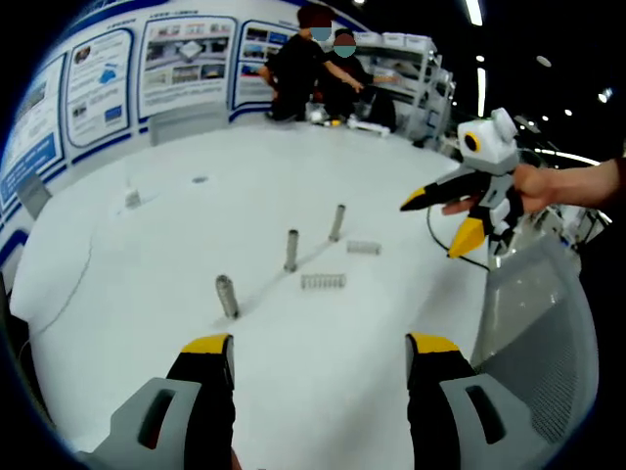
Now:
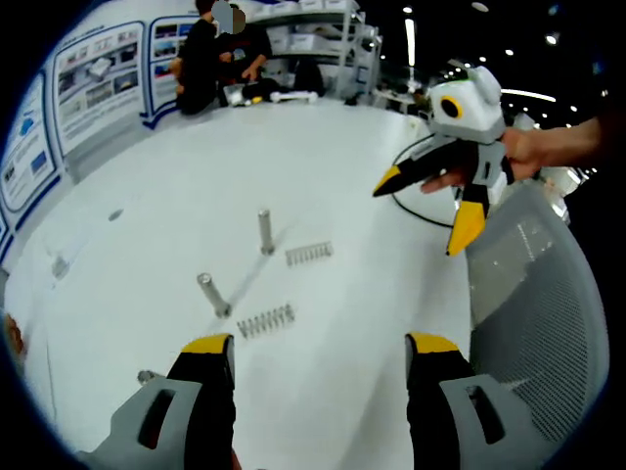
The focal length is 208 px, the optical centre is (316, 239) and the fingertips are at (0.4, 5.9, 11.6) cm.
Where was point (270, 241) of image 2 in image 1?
[338, 232]
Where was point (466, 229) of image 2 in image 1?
[463, 239]
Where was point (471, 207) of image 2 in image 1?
[472, 222]
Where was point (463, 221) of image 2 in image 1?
[462, 232]
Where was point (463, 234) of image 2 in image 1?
[460, 243]
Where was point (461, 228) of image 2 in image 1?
[460, 238]
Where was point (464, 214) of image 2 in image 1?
[464, 227]
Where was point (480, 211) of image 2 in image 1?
[479, 227]
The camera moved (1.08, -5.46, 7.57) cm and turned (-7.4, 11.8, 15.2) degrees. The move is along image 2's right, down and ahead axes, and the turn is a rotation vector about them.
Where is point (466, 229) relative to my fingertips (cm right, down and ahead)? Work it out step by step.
In image 1: (463, 239)
Lens distortion: too large to triangulate
Depth ≈ 12.7 cm
Right of the camera ≈ 11.3 cm
Down from the camera ≈ -0.8 cm
Offset = (right, down, depth) − fingertips = (11.3, -0.8, 12.7) − (0.4, 5.9, 11.6) = (10.9, -6.7, 1.1) cm
Would the fingertips close on that exact spot? no
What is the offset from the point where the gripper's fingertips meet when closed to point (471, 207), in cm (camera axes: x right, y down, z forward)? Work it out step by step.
In image 1: (472, 222)
Lens distortion: too large to triangulate
Depth ≈ 12.8 cm
Right of the camera ≈ 12.2 cm
Down from the camera ≈ -2.6 cm
Offset = (right, down, depth) − fingertips = (12.2, -2.6, 12.8) − (0.4, 5.9, 11.6) = (11.8, -8.5, 1.2) cm
Would the fingertips close on that exact spot? no
